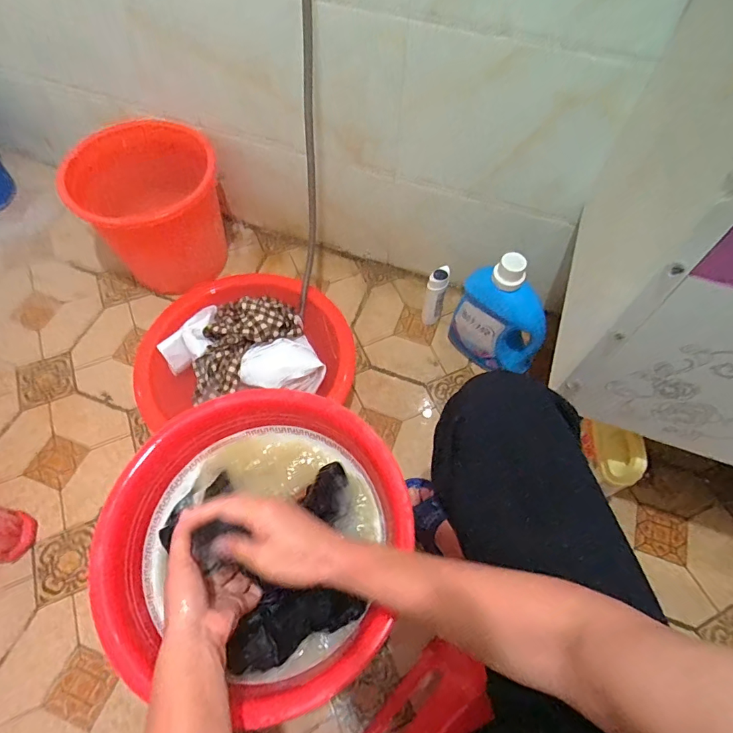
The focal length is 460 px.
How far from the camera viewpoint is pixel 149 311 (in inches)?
43.69

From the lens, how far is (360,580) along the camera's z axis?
1.281 ft

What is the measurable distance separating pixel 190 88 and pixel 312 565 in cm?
101.1

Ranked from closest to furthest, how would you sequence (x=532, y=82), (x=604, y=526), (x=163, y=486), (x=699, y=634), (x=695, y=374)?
1. (x=604, y=526)
2. (x=695, y=374)
3. (x=163, y=486)
4. (x=532, y=82)
5. (x=699, y=634)

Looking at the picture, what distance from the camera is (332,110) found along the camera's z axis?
880 mm

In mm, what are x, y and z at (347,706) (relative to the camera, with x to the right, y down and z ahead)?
(-31, 558, 749)

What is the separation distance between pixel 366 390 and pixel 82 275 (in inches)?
30.75

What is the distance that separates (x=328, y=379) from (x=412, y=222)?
425 mm

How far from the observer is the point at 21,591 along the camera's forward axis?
810mm

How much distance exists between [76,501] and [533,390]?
2.913 ft

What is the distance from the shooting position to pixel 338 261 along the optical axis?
3.905ft

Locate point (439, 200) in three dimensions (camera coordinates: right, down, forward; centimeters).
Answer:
(15.4, -35.4, 97.0)

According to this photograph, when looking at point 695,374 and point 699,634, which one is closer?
point 695,374

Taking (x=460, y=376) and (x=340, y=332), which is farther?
(x=460, y=376)

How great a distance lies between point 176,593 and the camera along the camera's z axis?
16.70 inches

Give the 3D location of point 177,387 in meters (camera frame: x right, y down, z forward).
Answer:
(-0.386, 0.043, 0.931)

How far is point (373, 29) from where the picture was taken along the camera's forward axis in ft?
2.416

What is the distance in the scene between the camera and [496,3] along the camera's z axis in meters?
0.651

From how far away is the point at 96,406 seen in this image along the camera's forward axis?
39.42 inches

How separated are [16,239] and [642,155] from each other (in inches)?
55.20

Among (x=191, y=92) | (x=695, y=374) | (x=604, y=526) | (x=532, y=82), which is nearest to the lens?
(x=604, y=526)

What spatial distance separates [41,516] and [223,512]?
686mm

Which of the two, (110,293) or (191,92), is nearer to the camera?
(191,92)
